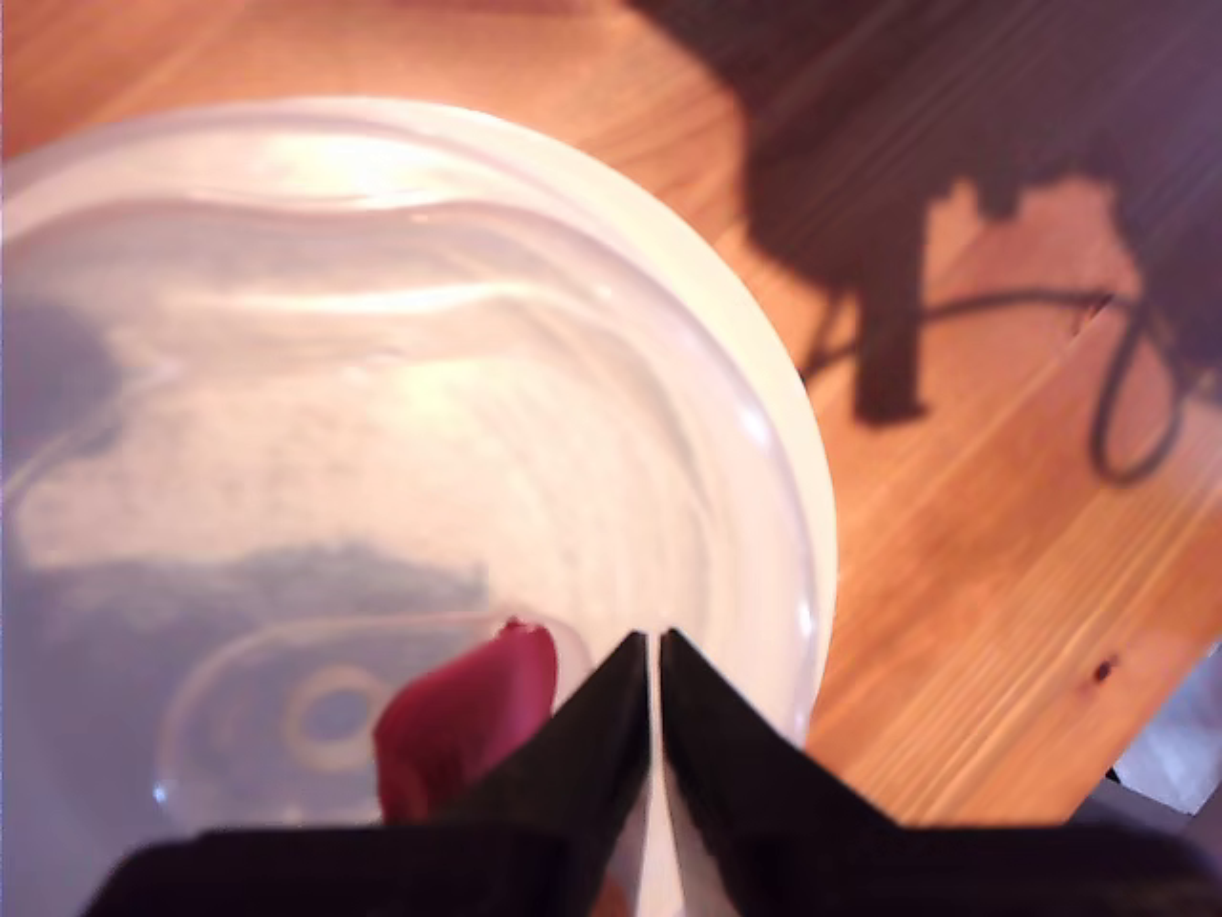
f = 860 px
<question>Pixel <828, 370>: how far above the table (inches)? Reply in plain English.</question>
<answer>Its height is 0.0in.</answer>
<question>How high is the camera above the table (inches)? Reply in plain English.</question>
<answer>The camera is at 7.3in.</answer>
